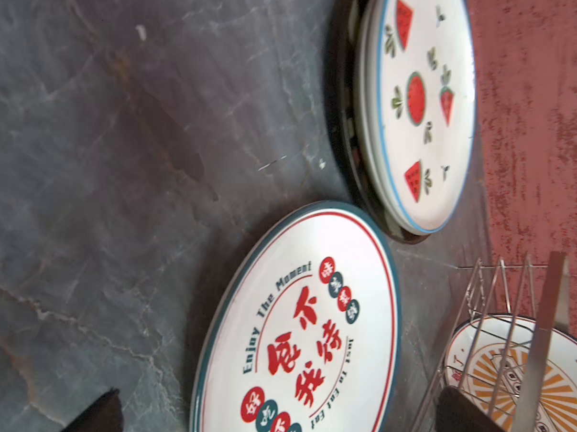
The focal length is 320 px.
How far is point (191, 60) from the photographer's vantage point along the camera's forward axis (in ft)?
0.525

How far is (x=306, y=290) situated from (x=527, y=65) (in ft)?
1.587

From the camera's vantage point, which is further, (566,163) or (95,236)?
(566,163)

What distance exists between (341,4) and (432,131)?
0.438ft

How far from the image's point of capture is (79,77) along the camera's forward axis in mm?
125

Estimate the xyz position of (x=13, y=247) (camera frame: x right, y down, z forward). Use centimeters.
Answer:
(-9.8, 1.1, 11.2)

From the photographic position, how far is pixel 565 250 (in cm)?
54.0

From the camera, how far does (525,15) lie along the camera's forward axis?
45.2 cm

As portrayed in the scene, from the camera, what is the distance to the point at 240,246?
0.603 ft

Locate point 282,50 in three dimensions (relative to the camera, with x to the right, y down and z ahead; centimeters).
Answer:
(-0.4, -9.7, 20.4)

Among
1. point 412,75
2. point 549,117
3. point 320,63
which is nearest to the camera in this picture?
point 320,63

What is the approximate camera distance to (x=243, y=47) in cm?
18.3

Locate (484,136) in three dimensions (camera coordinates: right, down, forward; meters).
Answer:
(0.323, -0.123, 0.548)

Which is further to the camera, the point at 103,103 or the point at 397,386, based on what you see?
the point at 397,386

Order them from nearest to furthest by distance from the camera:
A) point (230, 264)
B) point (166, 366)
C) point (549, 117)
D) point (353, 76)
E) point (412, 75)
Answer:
1. point (166, 366)
2. point (230, 264)
3. point (353, 76)
4. point (412, 75)
5. point (549, 117)

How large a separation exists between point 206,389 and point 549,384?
1.314 ft

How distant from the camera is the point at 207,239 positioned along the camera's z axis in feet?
0.552

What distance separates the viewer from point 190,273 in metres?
0.162

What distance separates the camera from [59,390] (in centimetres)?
12.2

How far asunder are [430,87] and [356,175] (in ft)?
0.454

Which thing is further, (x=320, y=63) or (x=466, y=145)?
(x=466, y=145)
